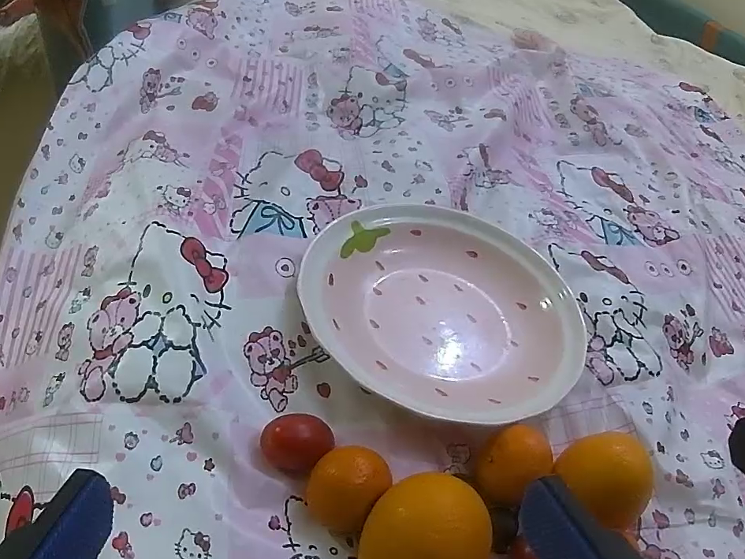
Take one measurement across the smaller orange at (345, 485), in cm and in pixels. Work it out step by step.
True size: about 4.3 cm
Endpoints: (320, 522), (370, 450)
Size in the image = sqrt((370 - 320)^2 + (522 - 450)^2) = 88 px
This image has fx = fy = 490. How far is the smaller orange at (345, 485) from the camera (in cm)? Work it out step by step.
Distance from the camera = focal length * true size / size in the image = 490 * 4.3 / 88 = 23.9 cm
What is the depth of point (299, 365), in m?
0.284
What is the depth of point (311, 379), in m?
0.281
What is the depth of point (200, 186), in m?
0.377
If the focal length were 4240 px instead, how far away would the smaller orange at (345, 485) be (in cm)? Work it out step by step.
Distance from the camera = focal length * true size / size in the image = 4240 * 4.3 / 88 = 207.2 cm
